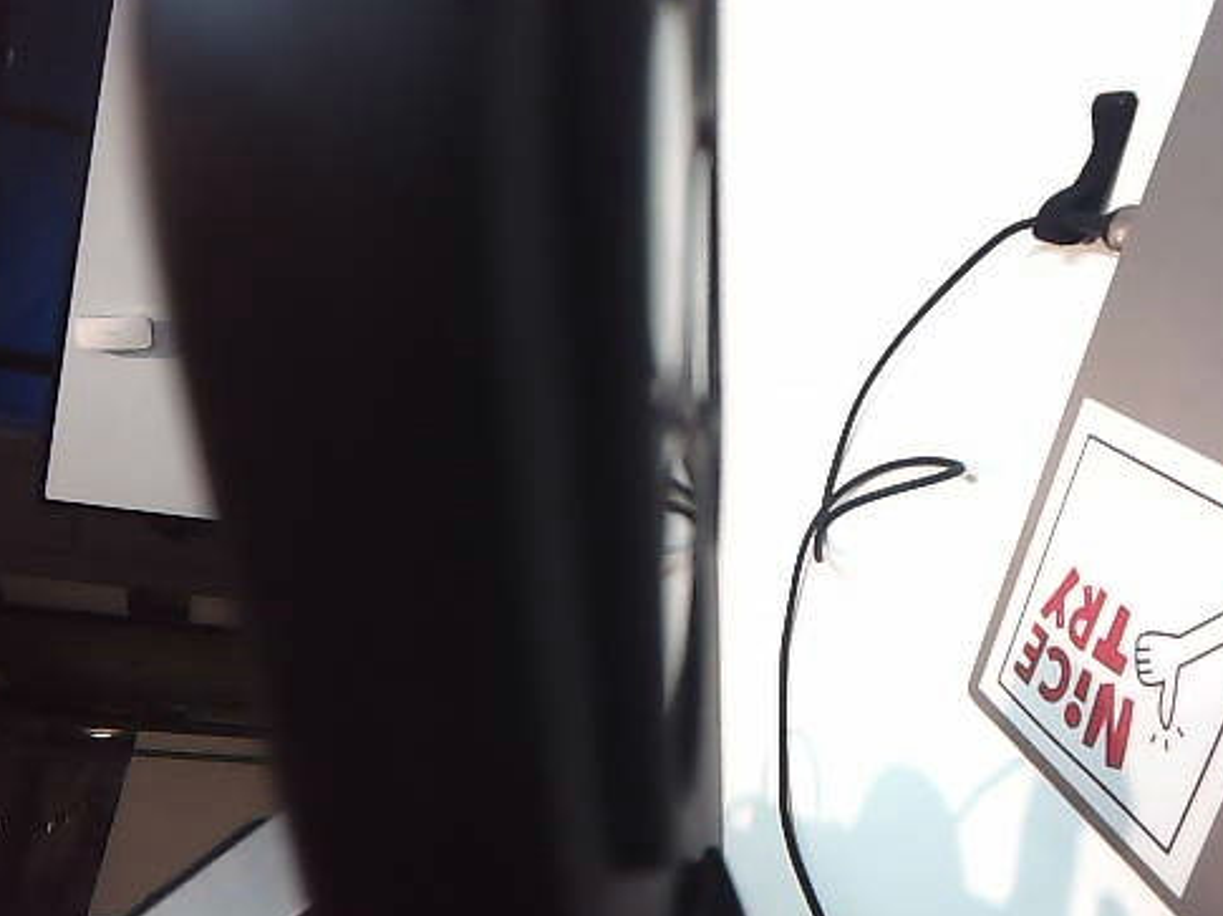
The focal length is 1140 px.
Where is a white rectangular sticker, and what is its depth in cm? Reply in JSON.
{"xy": [1171, 574], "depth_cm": 27.5}
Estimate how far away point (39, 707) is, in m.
3.514
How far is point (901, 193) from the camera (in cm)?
48.0
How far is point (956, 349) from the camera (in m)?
0.419
